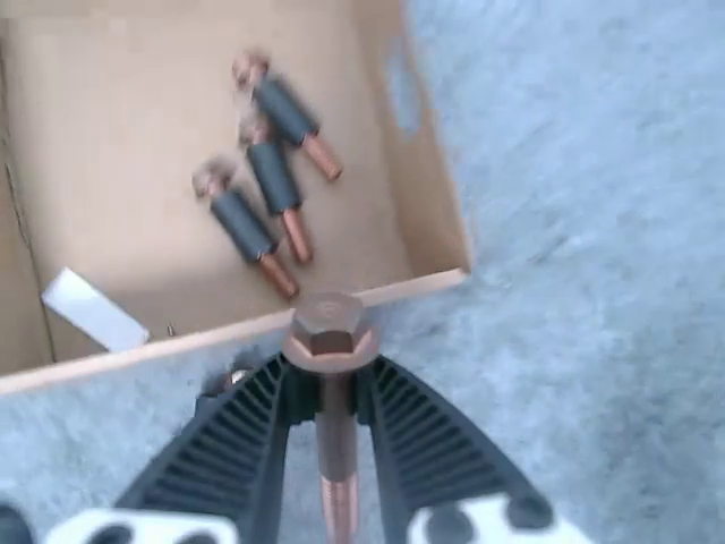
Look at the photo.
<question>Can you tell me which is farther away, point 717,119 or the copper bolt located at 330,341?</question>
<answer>point 717,119</answer>
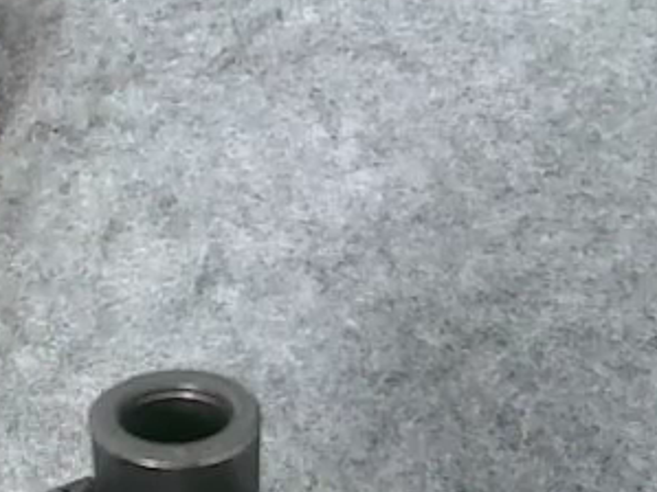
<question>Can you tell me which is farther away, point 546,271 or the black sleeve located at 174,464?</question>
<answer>point 546,271</answer>
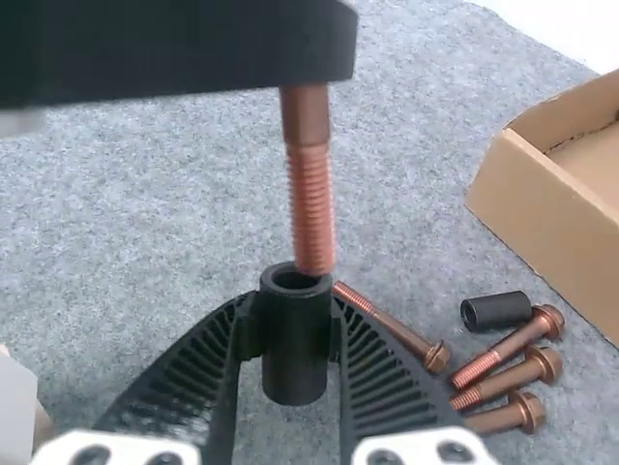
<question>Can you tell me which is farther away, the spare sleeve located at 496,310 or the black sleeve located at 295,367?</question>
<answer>the spare sleeve</answer>
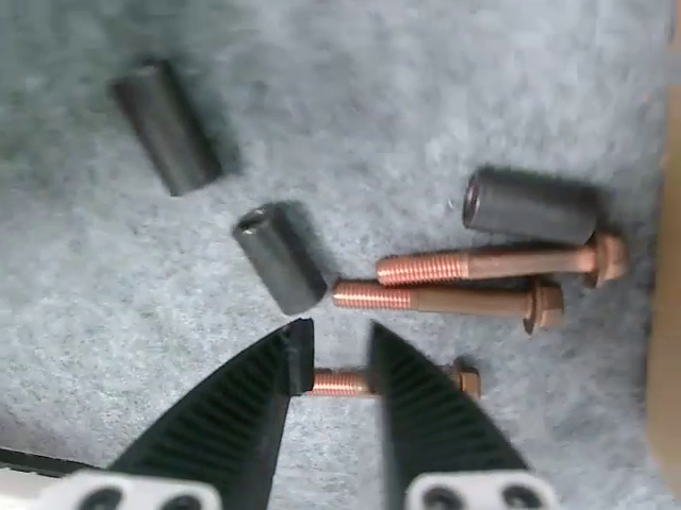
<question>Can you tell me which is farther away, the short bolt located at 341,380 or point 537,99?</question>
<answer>the short bolt located at 341,380</answer>
